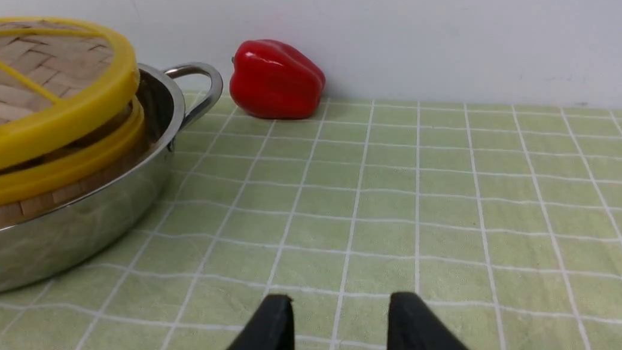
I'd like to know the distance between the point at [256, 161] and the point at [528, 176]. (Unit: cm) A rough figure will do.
Around 21cm
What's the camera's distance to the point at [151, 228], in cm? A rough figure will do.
Around 37cm
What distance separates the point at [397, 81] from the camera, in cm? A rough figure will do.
Around 52cm
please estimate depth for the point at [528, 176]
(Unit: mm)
Around 405mm
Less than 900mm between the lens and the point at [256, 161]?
Yes
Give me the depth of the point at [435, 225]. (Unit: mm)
Around 362mm
